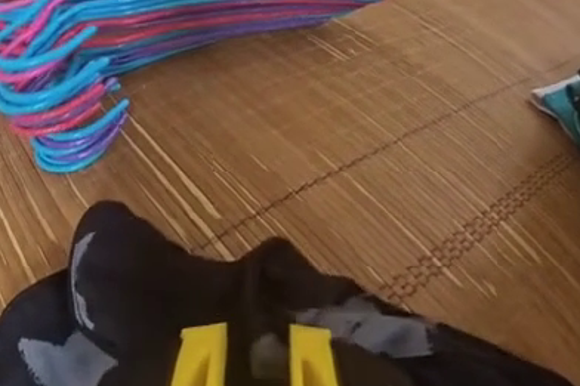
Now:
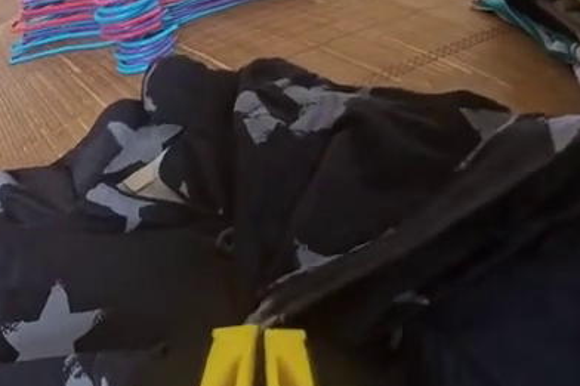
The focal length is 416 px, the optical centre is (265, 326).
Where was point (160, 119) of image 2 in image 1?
[103, 346]
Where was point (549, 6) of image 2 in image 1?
out of view
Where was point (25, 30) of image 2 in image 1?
out of view
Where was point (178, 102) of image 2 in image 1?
[131, 325]
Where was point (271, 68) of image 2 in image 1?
[282, 260]
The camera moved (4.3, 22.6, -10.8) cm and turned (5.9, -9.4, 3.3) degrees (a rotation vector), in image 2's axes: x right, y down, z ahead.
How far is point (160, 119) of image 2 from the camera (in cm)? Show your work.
Match in image 1: (103, 346)
Lens distortion: too large to triangulate
Estimated depth ≈ 34.2 cm
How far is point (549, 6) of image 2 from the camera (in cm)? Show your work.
Match in image 1: out of view, so can't triangulate
Estimated depth ≈ 30.5 cm
